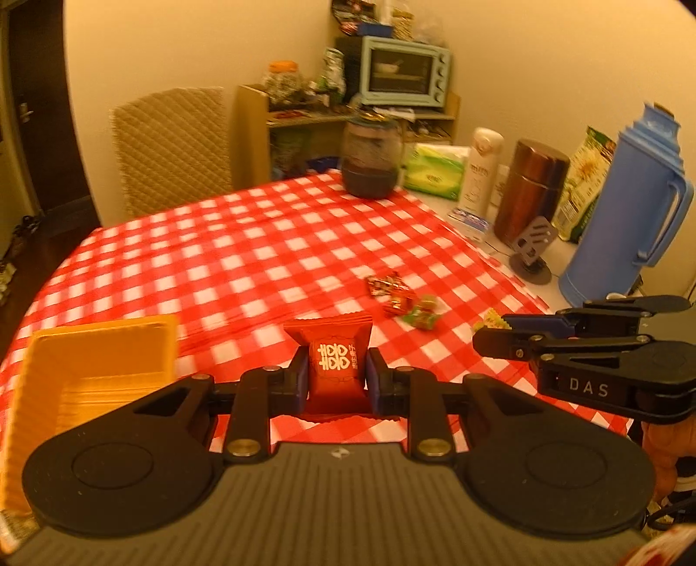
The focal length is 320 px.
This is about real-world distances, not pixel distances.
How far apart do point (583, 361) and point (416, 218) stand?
1.708 feet

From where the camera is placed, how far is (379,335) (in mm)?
389

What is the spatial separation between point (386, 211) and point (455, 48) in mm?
1125

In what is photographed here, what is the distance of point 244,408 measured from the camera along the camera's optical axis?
0.077 m

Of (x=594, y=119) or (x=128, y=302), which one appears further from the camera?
(x=594, y=119)

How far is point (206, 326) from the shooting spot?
1.251 ft

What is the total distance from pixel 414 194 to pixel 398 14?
3.242 ft

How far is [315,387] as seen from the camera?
0.133 meters

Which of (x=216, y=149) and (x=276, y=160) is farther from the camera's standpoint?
(x=276, y=160)

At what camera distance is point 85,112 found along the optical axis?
2.942 feet

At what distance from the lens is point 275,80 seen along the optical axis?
109.5cm

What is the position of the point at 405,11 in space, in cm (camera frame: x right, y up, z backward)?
(28.4, 112.4, -102.7)

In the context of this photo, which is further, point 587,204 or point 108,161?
point 108,161

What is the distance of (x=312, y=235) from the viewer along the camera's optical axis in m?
0.549

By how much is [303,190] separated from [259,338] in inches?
15.78

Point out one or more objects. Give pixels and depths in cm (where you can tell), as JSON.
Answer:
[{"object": "brown canister", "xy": [529, 191], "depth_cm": 49.4}, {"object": "white bottle", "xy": [481, 170], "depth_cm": 56.6}, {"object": "yellow tray", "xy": [65, 348], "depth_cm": 27.1}, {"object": "padded chair", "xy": [170, 148], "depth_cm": 100.2}, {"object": "blue thermos", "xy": [622, 209]}, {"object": "dark glass jar", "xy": [370, 159]}]

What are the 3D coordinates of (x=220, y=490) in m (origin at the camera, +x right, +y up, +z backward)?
(-0.021, -0.039, -0.046)

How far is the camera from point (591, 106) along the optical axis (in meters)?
0.710
